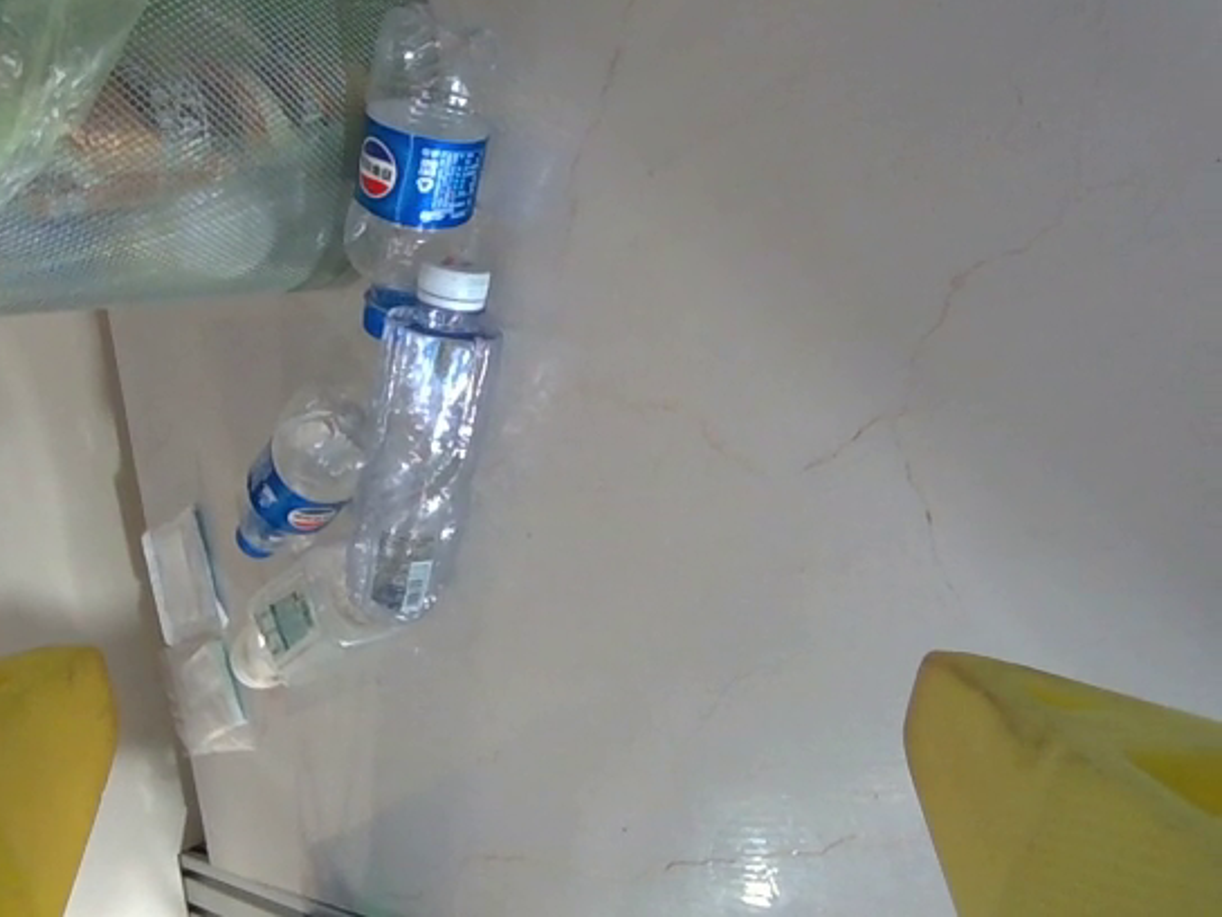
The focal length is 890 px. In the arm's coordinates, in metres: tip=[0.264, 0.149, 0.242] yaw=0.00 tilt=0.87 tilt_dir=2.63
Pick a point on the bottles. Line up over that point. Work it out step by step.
Bottles: pixel (421, 466)
Spot straight below the gripper: (1086, 450)
Gap right in the image ~ -0.256 m
Gap up in the image ~ -0.034 m
Image right, in the arm's axes = (cos(yaw), sin(yaw)) = (cos(0.00), sin(0.00)) = (1.000, 0.000)
Image up, in the arm's axes = (-sin(yaw), cos(yaw)) = (0.000, 1.000)
Move = gap right * image right + gap up * image up = -0.256 * (1.000, 0.000) + (-0.034) * (0.000, 1.000) = (-0.256, -0.034) m
New position = tip + move = (0.264, 0.149) + (-0.256, -0.034) = (0.008, 0.115) m
Distance to move = sqrt((-0.256)**2 + (-0.034)**2) = 0.258 m
Lined up before moving (within 0.02 m)? 0.258 >= 0.02, so no
